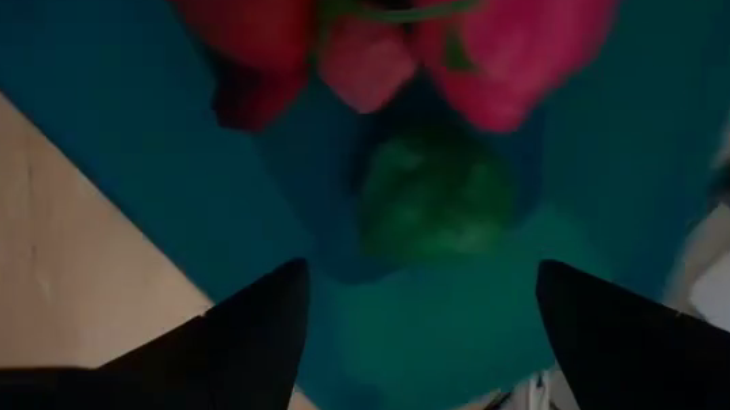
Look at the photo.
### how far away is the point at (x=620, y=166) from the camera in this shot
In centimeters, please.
About 13.7 centimeters from the camera.

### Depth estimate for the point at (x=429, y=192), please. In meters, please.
0.130 meters, roughly.

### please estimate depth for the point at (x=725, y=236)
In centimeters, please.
It's roughly 27.0 centimeters from the lens.

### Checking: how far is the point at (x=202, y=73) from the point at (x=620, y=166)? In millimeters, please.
I'd say 131 millimeters.

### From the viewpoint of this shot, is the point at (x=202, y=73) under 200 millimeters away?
yes

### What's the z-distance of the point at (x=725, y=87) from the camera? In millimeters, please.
The depth is 96 millimeters.

